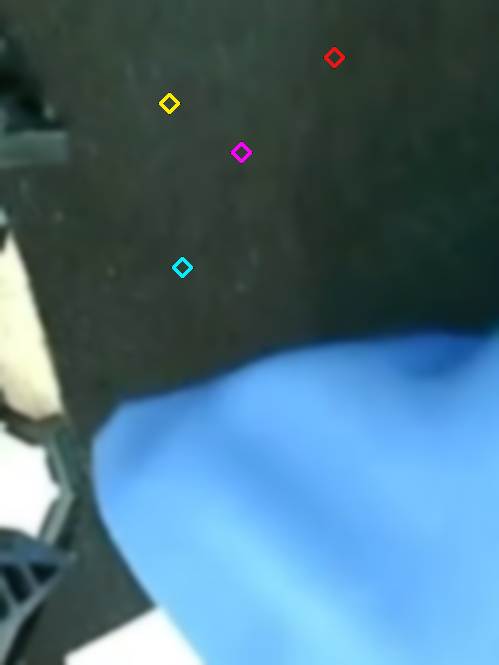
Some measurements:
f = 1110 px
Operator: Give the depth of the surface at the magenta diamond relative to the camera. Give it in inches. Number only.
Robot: 7.4
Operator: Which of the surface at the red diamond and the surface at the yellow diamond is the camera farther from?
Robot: surface at the yellow diamond
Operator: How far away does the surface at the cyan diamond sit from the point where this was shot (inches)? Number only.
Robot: 8.1
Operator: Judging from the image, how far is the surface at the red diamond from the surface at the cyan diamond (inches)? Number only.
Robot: 2.2
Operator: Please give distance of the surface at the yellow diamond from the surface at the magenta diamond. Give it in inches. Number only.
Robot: 0.8
